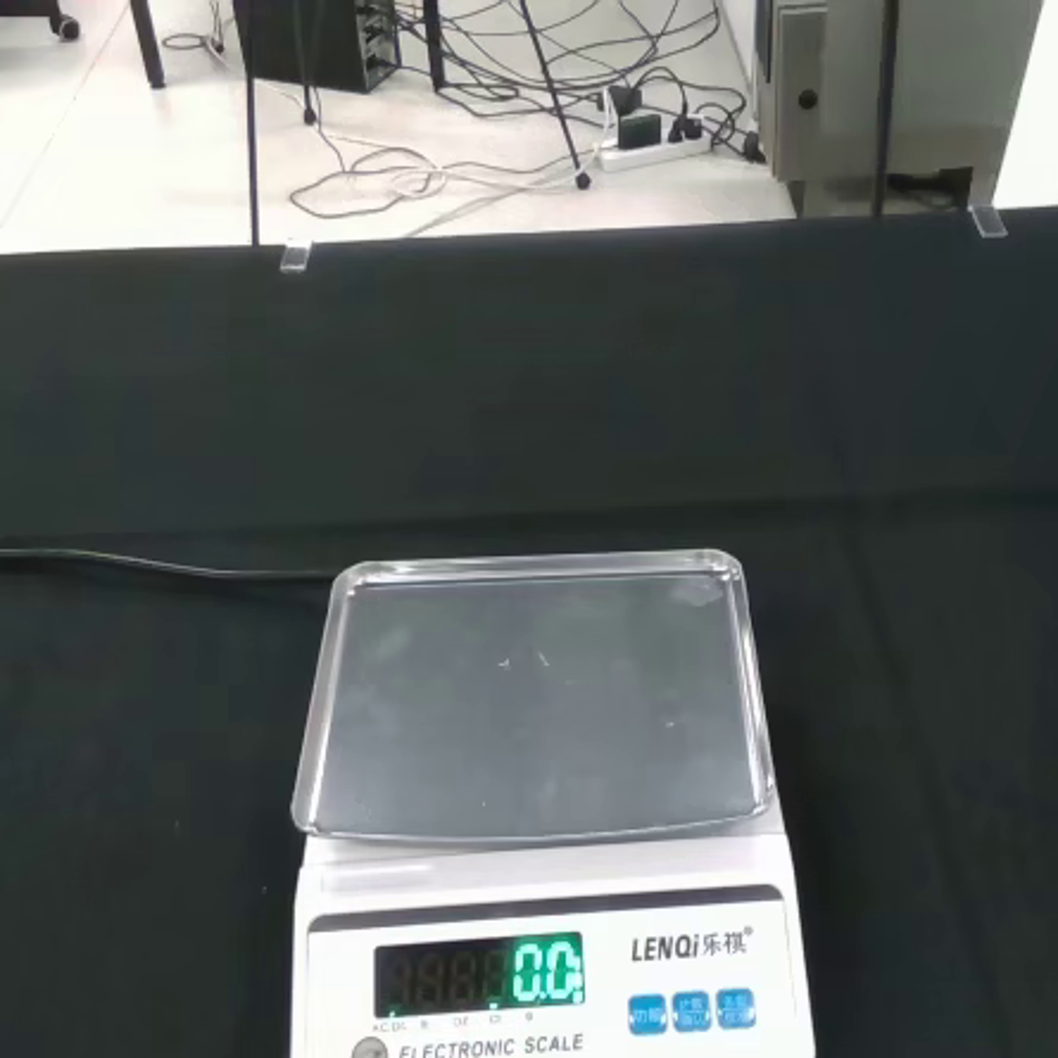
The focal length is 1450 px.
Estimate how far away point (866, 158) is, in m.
2.485
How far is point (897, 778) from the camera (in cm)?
65.6
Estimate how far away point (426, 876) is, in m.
0.550
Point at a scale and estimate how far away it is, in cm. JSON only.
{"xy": [543, 842], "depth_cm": 55.3}
